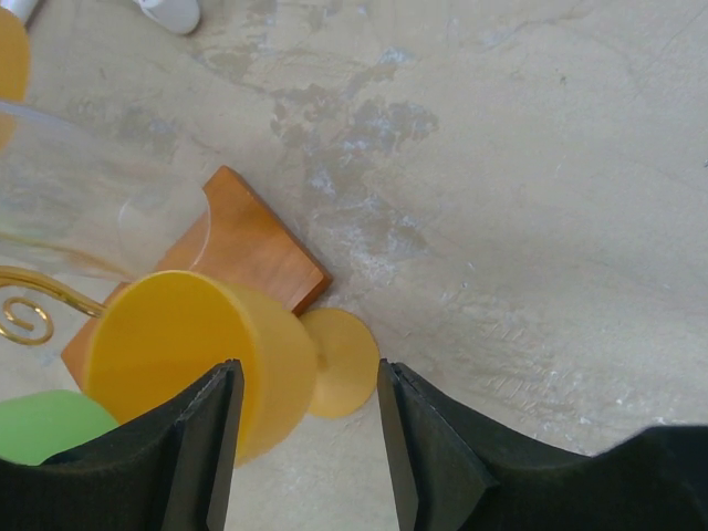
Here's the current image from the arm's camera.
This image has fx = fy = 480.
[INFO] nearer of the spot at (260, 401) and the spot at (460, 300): The spot at (260, 401)
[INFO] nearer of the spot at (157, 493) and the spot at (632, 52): The spot at (157, 493)
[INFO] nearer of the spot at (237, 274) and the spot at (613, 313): The spot at (613, 313)
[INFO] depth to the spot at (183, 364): 0.211 meters
